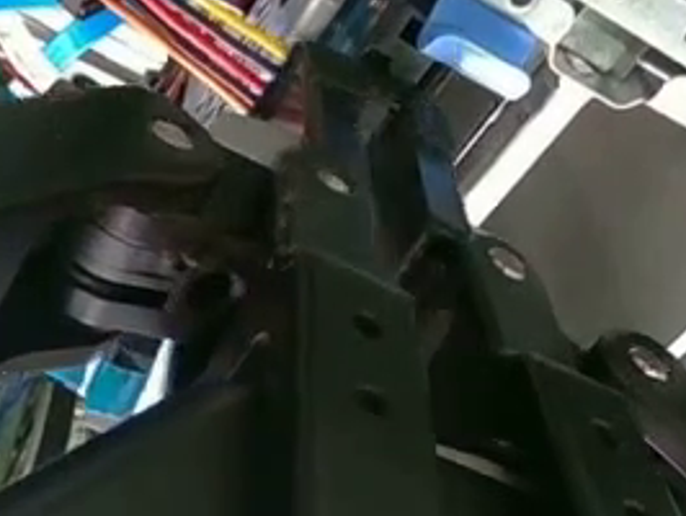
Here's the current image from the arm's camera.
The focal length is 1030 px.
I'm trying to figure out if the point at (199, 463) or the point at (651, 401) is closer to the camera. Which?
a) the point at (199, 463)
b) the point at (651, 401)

a

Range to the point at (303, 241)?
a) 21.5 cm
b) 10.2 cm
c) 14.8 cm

b

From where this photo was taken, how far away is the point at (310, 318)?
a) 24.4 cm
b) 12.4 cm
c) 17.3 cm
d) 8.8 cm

d

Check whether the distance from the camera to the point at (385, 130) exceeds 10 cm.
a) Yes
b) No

a

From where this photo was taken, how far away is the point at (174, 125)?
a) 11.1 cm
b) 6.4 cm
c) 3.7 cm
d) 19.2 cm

a

